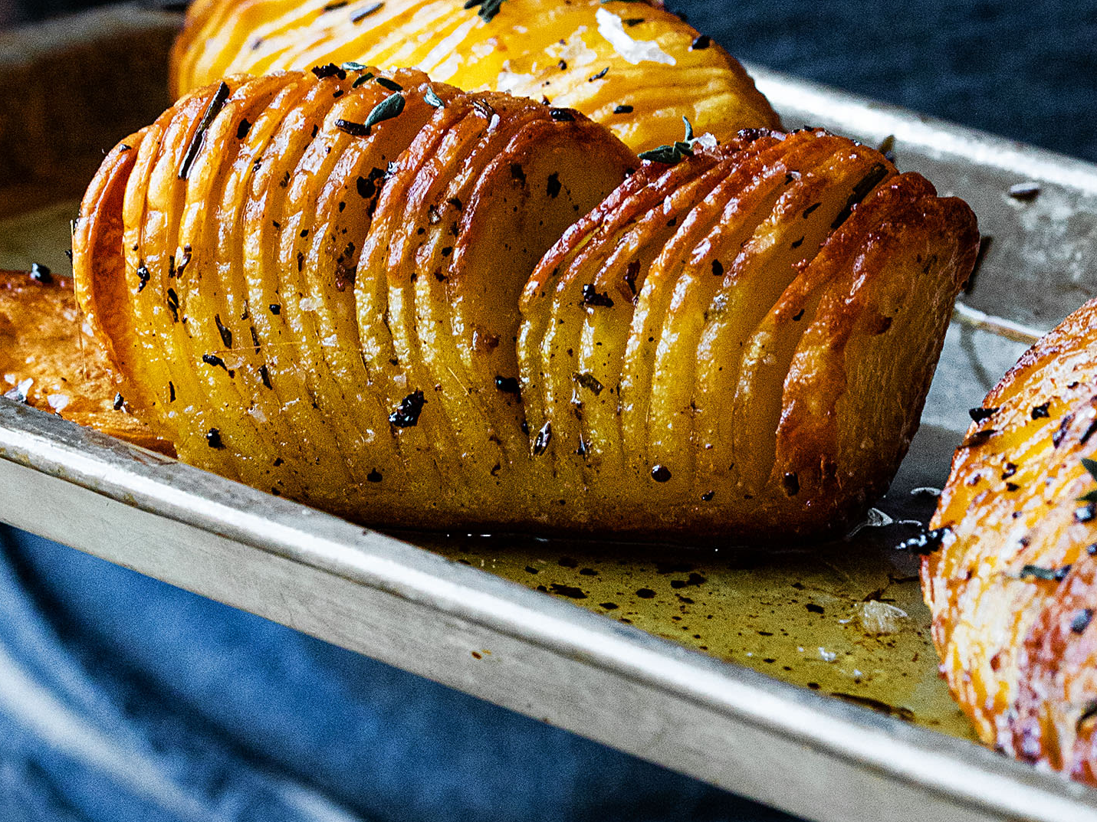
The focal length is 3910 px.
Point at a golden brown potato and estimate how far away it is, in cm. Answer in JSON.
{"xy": [514, 306], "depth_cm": 48.1}
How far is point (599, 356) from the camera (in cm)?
47.7
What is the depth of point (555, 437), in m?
0.48
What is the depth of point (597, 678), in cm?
41.8
